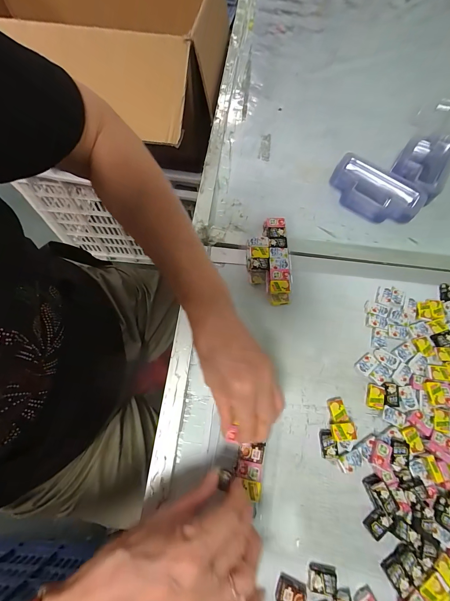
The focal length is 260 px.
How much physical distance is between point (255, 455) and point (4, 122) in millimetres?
375

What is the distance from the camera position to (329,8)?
71.0 centimetres

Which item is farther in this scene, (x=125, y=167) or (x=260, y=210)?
(x=260, y=210)

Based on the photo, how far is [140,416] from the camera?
432mm

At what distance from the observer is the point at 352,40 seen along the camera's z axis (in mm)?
641

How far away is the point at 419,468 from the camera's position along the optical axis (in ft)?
0.939

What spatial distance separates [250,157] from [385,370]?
39.9 centimetres

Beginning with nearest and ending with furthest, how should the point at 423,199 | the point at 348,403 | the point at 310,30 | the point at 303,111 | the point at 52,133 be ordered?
the point at 52,133 → the point at 348,403 → the point at 423,199 → the point at 303,111 → the point at 310,30

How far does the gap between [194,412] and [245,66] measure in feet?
2.272

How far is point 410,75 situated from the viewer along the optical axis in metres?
0.620

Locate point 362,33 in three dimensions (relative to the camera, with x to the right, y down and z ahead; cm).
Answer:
(33.9, -65.6, 64.9)

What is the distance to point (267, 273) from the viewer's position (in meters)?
0.349

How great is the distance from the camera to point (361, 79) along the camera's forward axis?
0.578 metres

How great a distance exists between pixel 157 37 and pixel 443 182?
0.519 meters

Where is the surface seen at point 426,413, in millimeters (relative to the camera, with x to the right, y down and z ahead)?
(235, 131, 307)

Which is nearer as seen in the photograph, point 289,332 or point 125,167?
point 125,167

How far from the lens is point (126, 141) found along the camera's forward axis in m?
0.242

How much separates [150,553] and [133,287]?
0.363 m

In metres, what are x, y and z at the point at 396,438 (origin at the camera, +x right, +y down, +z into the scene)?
(0.191, 0.153, 0.294)

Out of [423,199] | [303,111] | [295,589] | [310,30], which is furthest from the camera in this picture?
[310,30]

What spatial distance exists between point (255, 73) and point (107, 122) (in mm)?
499

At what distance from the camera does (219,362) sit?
0.224 m

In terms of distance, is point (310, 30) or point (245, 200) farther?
point (310, 30)
